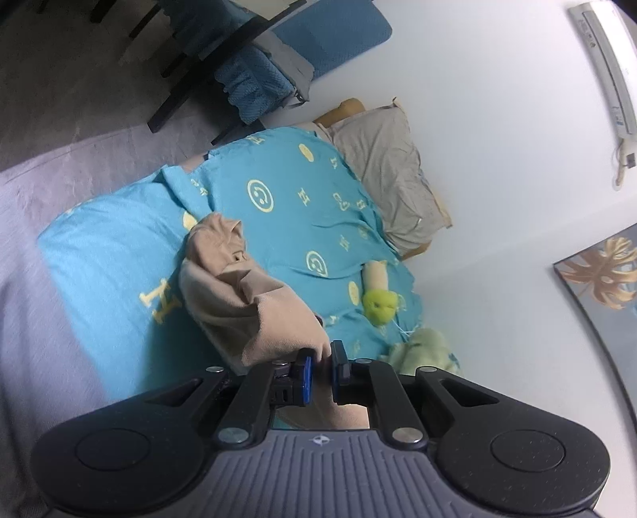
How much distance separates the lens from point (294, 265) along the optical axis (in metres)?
0.616

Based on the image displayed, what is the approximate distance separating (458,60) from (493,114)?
318mm

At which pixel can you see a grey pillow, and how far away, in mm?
(390, 175), 1242 mm

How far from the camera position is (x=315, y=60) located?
1202mm

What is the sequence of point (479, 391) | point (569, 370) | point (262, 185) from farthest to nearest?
point (569, 370) → point (262, 185) → point (479, 391)

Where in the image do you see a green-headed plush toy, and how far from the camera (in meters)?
(380, 305), 0.865 meters

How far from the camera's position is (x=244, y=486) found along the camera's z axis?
0.045m

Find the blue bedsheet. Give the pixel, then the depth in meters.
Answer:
(120,247), 0.305 meters

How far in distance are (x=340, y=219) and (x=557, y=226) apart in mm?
1317

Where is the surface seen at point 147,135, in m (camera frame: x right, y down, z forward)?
(-0.651, -0.534, 0.883)

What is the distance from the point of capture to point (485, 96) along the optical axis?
43.41 inches

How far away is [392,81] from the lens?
1.205 m

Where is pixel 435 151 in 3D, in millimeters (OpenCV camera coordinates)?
(566, -630, 1317)

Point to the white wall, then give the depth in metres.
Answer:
[498, 140], 1.189 metres

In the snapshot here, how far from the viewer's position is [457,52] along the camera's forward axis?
103.0 cm

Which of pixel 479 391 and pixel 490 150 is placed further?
pixel 490 150

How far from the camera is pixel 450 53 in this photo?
104.6 cm

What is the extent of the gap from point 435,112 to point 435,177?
0.336 meters

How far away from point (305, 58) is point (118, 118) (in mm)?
936

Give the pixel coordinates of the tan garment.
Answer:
(239,295)

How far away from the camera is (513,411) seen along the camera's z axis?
0.061 m

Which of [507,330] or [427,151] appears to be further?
[427,151]
